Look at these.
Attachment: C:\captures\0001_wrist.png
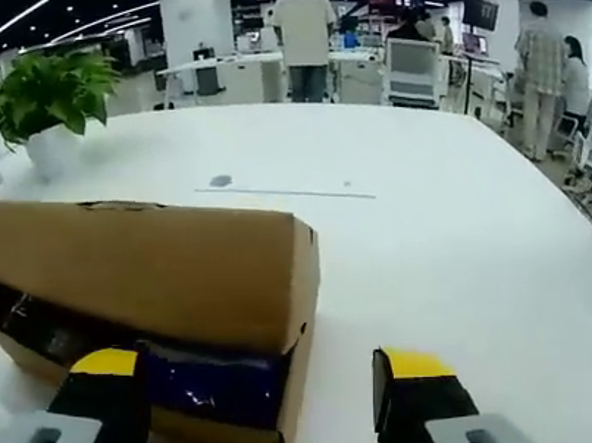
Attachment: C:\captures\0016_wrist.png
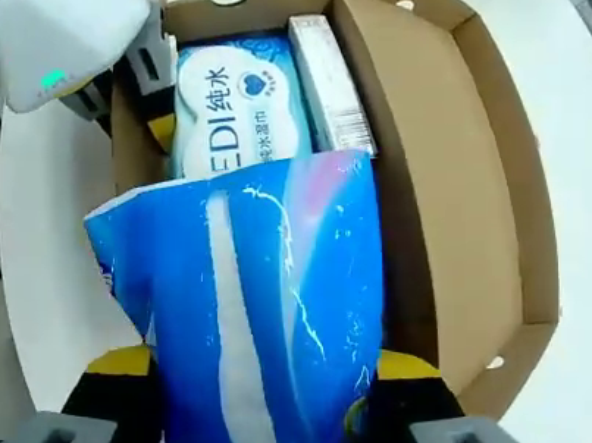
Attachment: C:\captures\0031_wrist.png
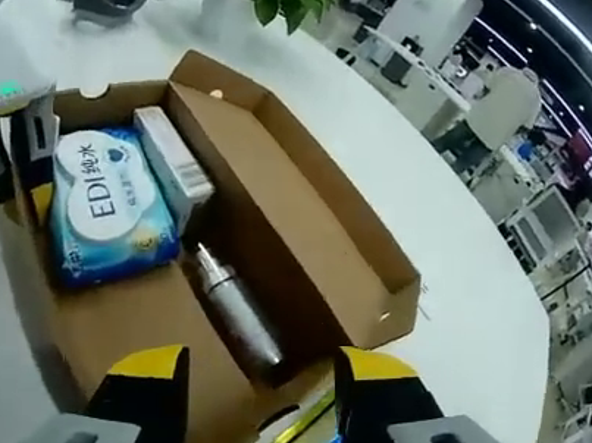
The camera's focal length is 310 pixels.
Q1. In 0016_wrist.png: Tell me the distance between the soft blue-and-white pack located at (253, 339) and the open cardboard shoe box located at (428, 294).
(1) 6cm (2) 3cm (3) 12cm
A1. 3

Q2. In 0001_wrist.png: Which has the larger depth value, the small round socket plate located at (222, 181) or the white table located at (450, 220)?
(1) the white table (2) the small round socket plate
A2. 2

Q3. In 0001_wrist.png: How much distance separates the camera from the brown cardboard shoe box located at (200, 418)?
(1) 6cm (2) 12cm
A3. 2

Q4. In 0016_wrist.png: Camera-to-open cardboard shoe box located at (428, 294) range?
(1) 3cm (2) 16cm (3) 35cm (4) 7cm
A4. 2

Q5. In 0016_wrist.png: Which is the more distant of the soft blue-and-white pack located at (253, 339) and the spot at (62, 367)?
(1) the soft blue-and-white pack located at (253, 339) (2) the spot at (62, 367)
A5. 2

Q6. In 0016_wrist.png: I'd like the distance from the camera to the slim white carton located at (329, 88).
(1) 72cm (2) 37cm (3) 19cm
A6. 3

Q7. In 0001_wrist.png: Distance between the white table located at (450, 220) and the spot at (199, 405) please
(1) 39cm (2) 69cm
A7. 1

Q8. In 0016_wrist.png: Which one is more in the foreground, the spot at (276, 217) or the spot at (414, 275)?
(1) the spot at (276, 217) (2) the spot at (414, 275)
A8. 1

